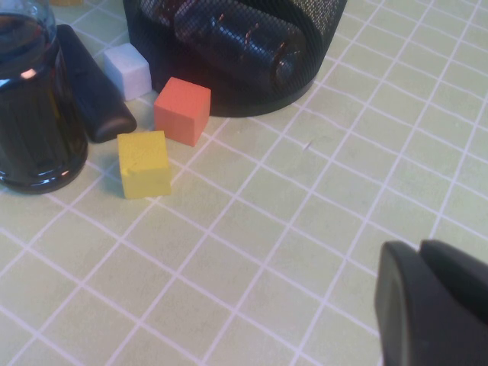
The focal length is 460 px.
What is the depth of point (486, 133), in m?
0.44
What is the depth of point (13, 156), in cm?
31.6
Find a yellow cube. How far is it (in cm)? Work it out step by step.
Location: (143, 162)
Edges: (141, 132), (148, 197)
Span in the image = √((148 - 141)² + (197 - 132)²) = 65 px
Physical span ≈ 5.0 cm
Depth = focal length × physical span / span in the image = 460 × 5.0 / 65 = 35.4 cm
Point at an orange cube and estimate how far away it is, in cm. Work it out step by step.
Location: (181, 110)
Edges: (171, 139), (191, 83)
Span in the image = √((191 - 171)² + (139 - 83)²) = 59 px
Physical span ≈ 4.9 cm
Depth = focal length × physical span / span in the image = 460 × 4.9 / 59 = 38.2 cm
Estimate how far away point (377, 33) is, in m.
0.51
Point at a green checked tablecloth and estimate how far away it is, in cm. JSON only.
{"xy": [305, 229], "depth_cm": 36.0}
